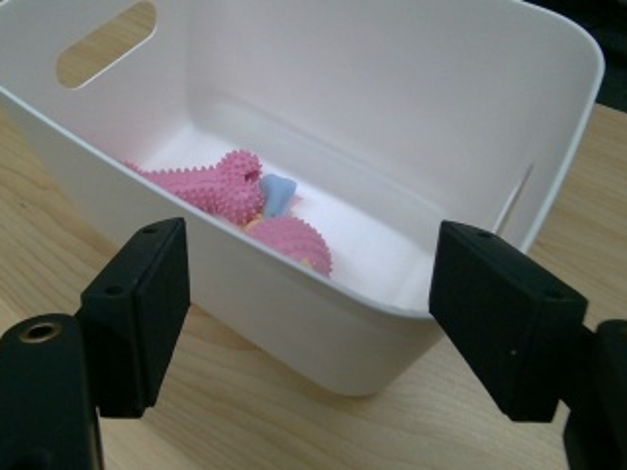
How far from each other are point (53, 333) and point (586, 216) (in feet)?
1.20

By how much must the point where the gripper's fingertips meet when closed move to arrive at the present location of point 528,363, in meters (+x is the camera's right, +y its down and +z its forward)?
(0.038, 0.016, -0.037)

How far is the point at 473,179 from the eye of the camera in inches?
11.12

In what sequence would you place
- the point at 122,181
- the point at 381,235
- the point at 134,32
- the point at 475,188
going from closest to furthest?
the point at 122,181 → the point at 475,188 → the point at 381,235 → the point at 134,32

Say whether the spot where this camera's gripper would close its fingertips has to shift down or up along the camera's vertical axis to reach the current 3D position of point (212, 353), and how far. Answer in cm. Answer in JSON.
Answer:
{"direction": "down", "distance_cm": 6.8}

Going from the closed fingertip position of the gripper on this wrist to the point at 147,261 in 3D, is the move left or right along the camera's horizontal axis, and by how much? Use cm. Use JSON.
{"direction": "left", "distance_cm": 3.0}

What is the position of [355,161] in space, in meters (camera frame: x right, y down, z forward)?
(0.032, -0.058, 0.339)

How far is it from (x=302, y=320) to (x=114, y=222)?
127 millimetres

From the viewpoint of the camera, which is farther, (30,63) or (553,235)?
(553,235)

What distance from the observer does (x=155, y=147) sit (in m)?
0.33

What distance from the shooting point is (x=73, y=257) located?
0.29 m

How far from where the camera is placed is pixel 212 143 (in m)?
0.35

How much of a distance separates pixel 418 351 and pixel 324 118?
225 millimetres

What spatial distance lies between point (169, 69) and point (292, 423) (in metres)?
0.26

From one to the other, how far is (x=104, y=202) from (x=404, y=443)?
0.21 metres

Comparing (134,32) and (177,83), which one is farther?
(134,32)

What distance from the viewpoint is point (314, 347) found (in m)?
0.19

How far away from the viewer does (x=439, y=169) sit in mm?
302

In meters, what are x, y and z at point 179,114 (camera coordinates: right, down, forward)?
(-0.111, -0.100, 0.343)

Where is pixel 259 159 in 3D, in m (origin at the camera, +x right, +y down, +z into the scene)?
(-0.044, -0.061, 0.340)

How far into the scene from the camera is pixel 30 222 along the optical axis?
30.3 cm

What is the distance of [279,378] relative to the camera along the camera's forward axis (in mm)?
256

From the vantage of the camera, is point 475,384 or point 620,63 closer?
point 475,384

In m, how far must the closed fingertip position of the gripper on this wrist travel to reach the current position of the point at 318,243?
0.15

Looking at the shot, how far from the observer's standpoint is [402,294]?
283mm

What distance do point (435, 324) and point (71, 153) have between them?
15.5cm

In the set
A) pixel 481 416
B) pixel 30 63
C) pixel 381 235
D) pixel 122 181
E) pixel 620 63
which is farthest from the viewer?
pixel 620 63
